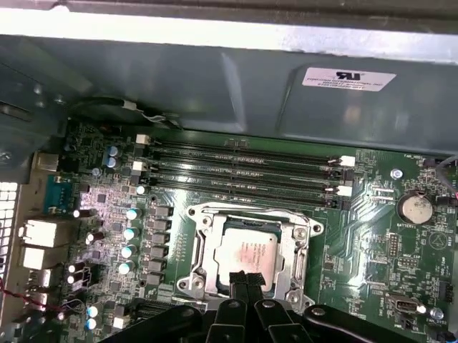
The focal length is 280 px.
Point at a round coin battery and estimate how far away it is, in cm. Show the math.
Pixel: (414, 207)
Edge pixels: (405, 195), (425, 222)
Span in the image = √((425 − 405)² + (222 − 195)²) = 34 px
Physical span ≈ 2.3 cm
Depth = focal length × physical span ÷ span in the image = 280 × 2.3 ÷ 34 = 18.9 cm
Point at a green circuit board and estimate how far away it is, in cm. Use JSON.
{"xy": [372, 236], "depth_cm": 20.4}
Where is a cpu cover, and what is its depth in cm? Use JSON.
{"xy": [293, 236], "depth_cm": 20.4}
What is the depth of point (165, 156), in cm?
22.1
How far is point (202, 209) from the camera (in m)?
0.214
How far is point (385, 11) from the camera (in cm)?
6.5
